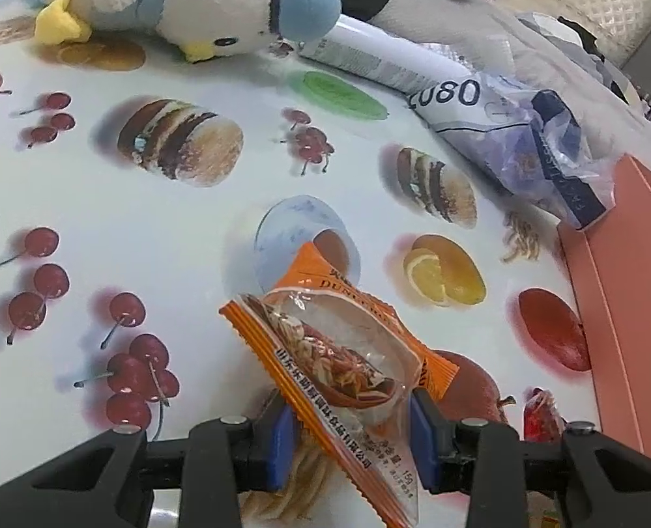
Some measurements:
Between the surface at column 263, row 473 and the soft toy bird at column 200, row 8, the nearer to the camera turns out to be the surface at column 263, row 473.
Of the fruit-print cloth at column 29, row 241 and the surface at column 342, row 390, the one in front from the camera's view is the surface at column 342, row 390.
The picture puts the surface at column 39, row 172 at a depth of 24.7 centimetres.
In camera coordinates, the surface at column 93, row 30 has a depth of 36.9 centimetres.
